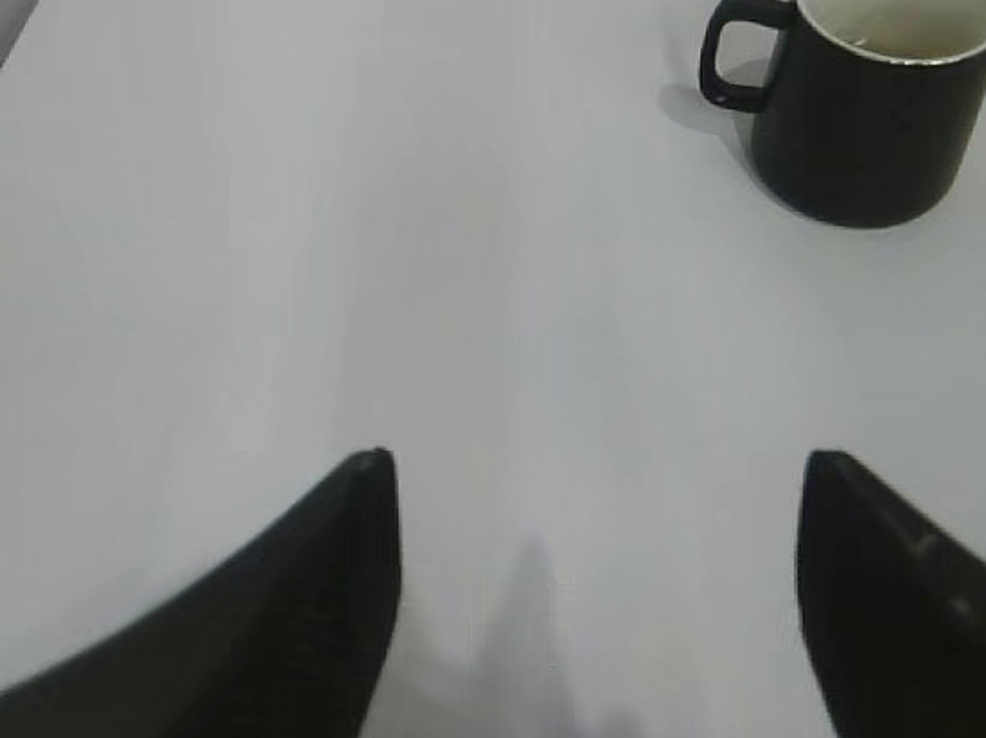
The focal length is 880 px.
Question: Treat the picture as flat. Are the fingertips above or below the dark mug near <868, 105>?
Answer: below

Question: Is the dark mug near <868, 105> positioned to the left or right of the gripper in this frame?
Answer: right

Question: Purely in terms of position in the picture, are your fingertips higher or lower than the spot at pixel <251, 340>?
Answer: lower

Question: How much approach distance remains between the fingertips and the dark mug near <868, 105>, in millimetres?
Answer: ~223 mm

